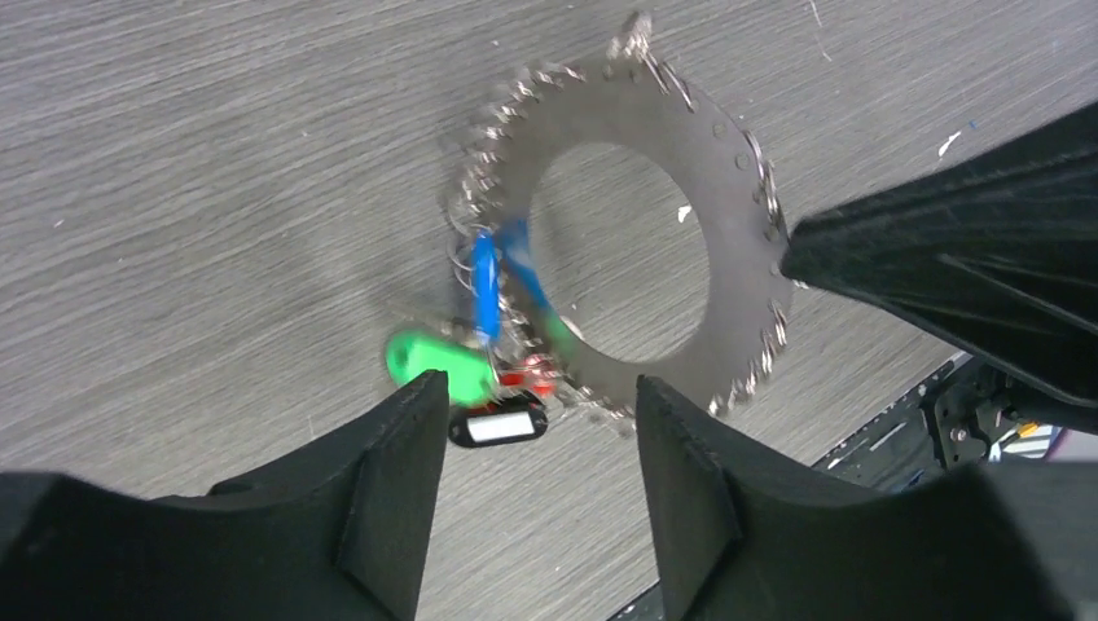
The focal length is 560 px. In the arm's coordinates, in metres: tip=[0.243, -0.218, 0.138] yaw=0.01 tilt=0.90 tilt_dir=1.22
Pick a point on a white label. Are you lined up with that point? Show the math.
White label: pixel (509, 426)
Where the gripper would land if lowered straight down: (441, 342)
Gap right in the picture ≈ 0.029 m
Gap up in the picture ≈ -0.038 m
Picture right, in the arm's axes = (cos(yaw), sin(yaw)) = (cos(0.01), sin(0.01)) = (1.000, 0.010)
Picture up, in the arm's axes = (-sin(yaw), cos(yaw)) = (-0.010, 1.000)
Move = gap right * picture right + gap up * picture up = 0.029 * (1.000, 0.010) + (-0.038) * (-0.010, 1.000) = (0.029, -0.038) m
Goal = tip + move = (0.243, -0.218) + (0.029, -0.038) = (0.272, -0.256) m
Distance to move = sqrt(0.029^2 + (-0.038)^2) = 0.048 m
Lined up (within 0.02 m)? 0.048 >= 0.02, so no
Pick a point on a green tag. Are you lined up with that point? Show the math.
Green tag: pixel (417, 352)
Where the gripper would land if lowered straight down: (441, 342)
Gap right in the picture ≈ -0.011 m
Gap up in the picture ≈ -0.004 m
Picture right, in the arm's axes = (cos(yaw), sin(yaw)) = (cos(0.01), sin(0.01)) = (1.000, 0.010)
Picture up, in the arm's axes = (-sin(yaw), cos(yaw)) = (-0.010, 1.000)
Move = gap right * picture right + gap up * picture up = -0.011 * (1.000, 0.010) + (-0.004) * (-0.010, 1.000) = (-0.011, -0.004) m
Goal = tip + move = (0.243, -0.218) + (-0.011, -0.004) = (0.232, -0.222) m
Distance to move = sqrt((-0.011)^2 + (-0.004)^2) = 0.012 m
Lined up (within 0.02 m)? 0.012 < 0.02, so yes
